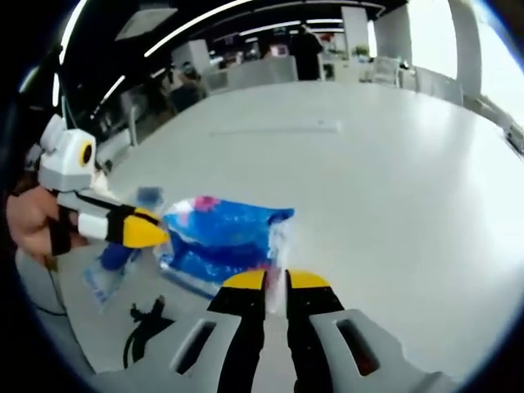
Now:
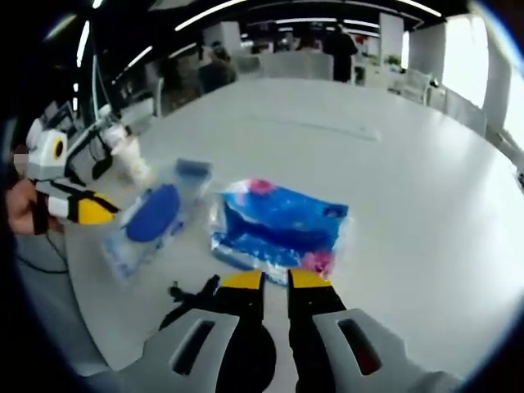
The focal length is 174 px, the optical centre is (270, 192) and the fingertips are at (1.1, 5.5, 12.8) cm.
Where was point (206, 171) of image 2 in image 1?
[157, 195]
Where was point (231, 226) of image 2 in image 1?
[176, 247]
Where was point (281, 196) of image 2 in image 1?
[223, 210]
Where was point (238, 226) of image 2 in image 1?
[182, 246]
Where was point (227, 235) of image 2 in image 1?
[174, 256]
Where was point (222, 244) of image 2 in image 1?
[170, 266]
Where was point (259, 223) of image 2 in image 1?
[196, 242]
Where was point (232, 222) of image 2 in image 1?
[176, 243]
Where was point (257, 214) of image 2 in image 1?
[196, 232]
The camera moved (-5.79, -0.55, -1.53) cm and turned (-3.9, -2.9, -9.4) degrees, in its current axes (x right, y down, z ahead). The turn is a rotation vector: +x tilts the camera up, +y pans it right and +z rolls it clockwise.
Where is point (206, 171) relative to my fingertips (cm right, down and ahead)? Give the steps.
In image 1: (157, 195)
Lens distortion: too large to triangulate
Estimated depth ~ 23.1 cm
Right of the camera ~ -8.9 cm
Down from the camera ~ -3.0 cm
From the fingertips = (right, down, depth) - fingertips = (-8.9, -3.0, 23.1) - (1.1, 5.5, 12.8) = (-10.0, -8.5, 10.3) cm
Between the fingers? no
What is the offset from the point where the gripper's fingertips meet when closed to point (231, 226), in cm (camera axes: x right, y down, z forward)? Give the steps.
In image 1: (176, 247)
Lens distortion: too large to triangulate
Estimated depth ~ 18.1 cm
Right of the camera ~ -4.2 cm
Down from the camera ~ 3.6 cm
From the fingertips = (right, down, depth) - fingertips = (-4.2, 3.6, 18.1) - (1.1, 5.5, 12.8) = (-5.3, -1.9, 5.3) cm
Between the fingers? no
